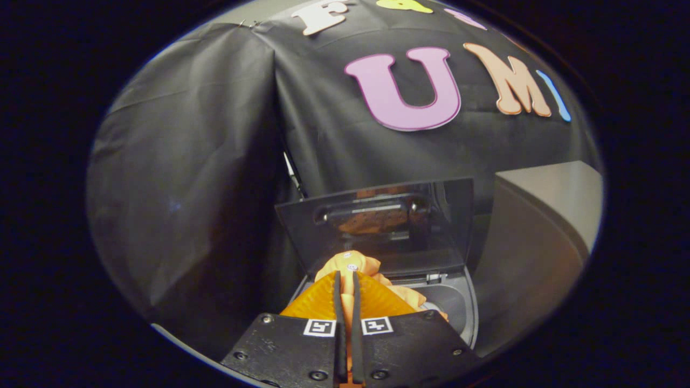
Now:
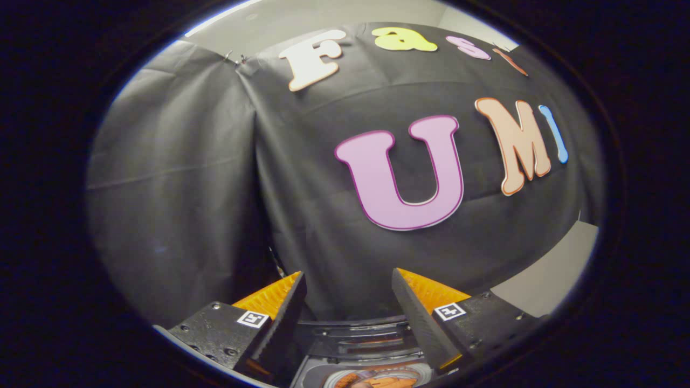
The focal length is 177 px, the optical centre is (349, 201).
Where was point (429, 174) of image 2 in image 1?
[427, 85]
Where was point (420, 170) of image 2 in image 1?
[419, 82]
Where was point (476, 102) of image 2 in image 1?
[465, 44]
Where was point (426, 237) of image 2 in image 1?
[429, 141]
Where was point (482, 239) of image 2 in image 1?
[485, 153]
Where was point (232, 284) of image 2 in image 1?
[243, 165]
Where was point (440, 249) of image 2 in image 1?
[444, 155]
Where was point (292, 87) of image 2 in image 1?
[305, 33]
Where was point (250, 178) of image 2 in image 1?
[270, 90]
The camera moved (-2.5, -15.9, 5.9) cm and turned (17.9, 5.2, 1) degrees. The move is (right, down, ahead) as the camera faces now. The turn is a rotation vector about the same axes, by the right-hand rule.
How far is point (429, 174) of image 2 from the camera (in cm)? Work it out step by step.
Match in image 1: (427, 85)
Lens distortion: too large to triangulate
Depth: about 39.5 cm
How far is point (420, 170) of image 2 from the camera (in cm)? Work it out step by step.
Match in image 1: (419, 82)
Lens distortion: too large to triangulate
Depth: about 39.8 cm
